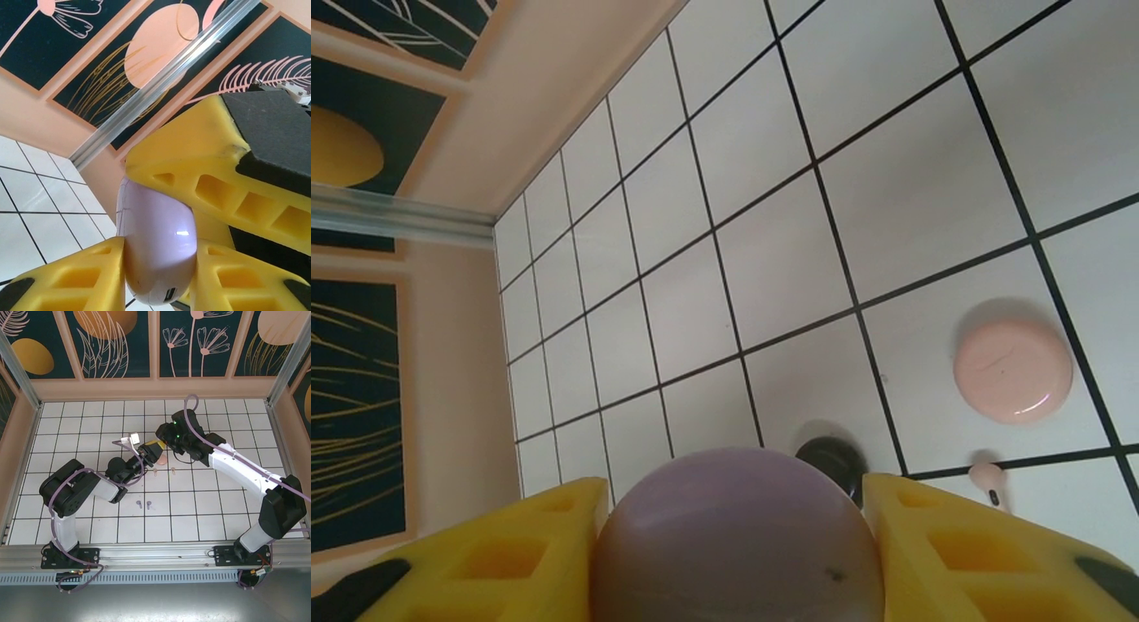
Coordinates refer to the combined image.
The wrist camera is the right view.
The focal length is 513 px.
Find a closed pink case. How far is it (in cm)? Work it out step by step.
Location: (1014, 362)
Opposite edges: (1010, 314), (1015, 423)
Size in pixels = √((1015 - 1010)² + (423 - 314)²) = 109 px
Actual size ≈ 5.0 cm
Distance = focal length × actual size / size in pixels = 513 × 5.0 / 109 = 23.5 cm
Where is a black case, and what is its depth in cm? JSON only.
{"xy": [832, 460], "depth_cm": 29.7}
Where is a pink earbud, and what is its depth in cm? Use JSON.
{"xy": [986, 474], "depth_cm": 24.6}
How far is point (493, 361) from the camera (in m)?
0.715
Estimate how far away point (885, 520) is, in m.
0.077
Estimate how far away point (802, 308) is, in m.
0.337
